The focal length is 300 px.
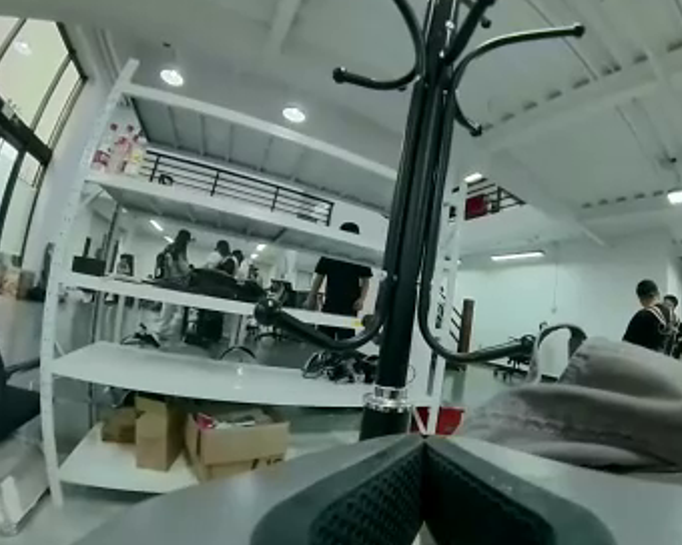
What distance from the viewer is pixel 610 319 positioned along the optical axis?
3.206 metres

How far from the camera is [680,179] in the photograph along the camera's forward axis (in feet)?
5.737

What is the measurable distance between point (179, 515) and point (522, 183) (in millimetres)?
3509

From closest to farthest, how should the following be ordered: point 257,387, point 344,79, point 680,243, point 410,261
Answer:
1. point 410,261
2. point 344,79
3. point 257,387
4. point 680,243

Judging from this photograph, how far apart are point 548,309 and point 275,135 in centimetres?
468.9

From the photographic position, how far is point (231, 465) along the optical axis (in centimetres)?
114.9

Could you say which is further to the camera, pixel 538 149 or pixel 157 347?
pixel 538 149

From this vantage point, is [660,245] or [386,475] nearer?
[386,475]

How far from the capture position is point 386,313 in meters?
0.280

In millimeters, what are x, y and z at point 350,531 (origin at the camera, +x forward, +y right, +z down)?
(63, -1, 66)

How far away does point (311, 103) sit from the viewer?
2506 millimetres

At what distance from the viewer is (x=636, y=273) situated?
2980 mm

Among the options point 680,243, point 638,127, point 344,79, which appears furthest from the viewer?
point 680,243

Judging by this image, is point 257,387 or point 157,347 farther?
point 157,347

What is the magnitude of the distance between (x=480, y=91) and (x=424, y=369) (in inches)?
84.05

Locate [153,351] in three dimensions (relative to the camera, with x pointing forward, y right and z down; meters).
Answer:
(1.612, -1.064, 0.421)

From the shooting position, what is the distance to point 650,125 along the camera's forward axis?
1474mm

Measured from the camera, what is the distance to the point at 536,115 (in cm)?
192.8

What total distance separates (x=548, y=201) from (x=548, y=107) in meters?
1.510

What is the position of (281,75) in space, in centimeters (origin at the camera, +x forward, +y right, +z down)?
(219.8, -51.4, -152.7)

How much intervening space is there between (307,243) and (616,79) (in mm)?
2266

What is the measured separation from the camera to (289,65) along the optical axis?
206.7cm

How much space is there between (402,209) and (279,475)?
25.4cm
